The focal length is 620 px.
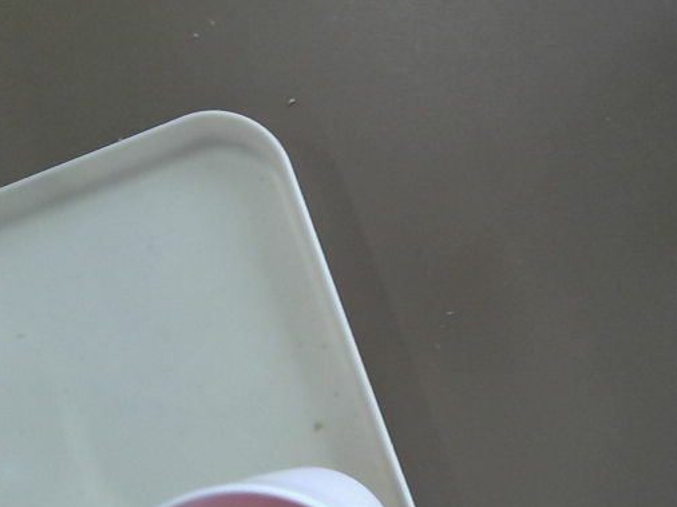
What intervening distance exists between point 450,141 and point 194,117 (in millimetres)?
106

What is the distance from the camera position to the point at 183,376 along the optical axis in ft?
0.822

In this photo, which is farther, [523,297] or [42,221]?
[42,221]

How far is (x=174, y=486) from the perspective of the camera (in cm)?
24.5

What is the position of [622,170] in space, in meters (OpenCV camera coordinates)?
(0.111, -0.032, 0.240)

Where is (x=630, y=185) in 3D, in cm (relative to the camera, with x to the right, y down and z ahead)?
(11.4, -2.7, 23.8)

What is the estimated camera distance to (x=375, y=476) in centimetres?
23.4

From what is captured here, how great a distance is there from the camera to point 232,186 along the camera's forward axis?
0.851 feet

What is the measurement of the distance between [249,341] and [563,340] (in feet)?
0.404

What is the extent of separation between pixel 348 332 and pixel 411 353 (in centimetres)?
2.6

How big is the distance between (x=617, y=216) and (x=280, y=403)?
15.1 centimetres

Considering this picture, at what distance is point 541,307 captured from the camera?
0.236 meters

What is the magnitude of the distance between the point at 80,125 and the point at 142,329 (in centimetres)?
9.5

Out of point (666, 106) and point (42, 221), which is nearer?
point (666, 106)

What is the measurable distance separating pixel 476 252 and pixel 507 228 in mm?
15

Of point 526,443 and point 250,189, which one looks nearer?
point 526,443

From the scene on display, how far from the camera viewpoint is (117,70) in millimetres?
277

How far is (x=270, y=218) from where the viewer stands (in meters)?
0.255

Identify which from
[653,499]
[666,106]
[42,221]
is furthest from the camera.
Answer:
[42,221]

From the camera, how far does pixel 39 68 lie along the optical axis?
0.282 metres

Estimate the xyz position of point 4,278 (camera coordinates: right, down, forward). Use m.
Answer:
(-0.142, 0.011, 0.267)

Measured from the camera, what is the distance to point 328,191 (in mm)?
255

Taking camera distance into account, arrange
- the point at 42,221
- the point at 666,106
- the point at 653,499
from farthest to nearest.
the point at 42,221, the point at 666,106, the point at 653,499
